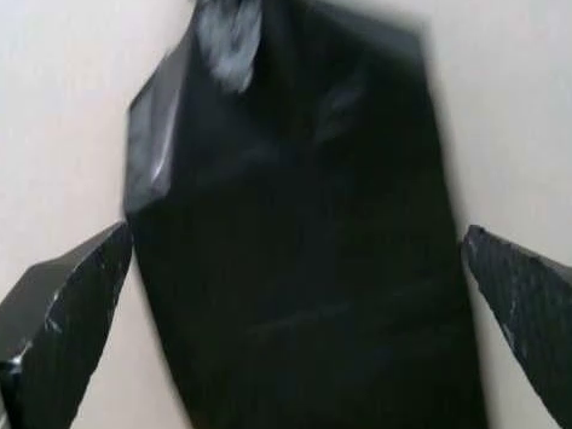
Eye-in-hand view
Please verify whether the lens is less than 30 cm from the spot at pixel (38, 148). Nope.
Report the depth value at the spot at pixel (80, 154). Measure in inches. About 18.2 in.
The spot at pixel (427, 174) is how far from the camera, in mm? About 317 mm from the camera.
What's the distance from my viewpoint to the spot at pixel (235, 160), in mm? Somewhere near 365 mm.
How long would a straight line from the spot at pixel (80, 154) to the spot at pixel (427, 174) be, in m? They're about 0.392 m apart.
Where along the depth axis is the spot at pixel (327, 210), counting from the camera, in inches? It's 14.1 in away.
